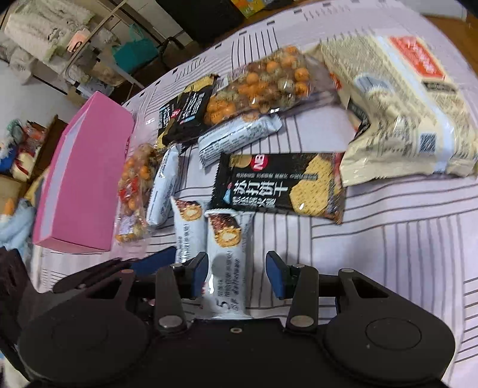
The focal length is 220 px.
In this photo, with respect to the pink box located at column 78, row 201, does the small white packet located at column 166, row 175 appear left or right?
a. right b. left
a
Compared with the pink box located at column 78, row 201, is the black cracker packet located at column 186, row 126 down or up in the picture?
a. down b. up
b
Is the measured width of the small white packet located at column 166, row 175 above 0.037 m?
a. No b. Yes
a
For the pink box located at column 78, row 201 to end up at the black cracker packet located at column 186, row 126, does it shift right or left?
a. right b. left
a
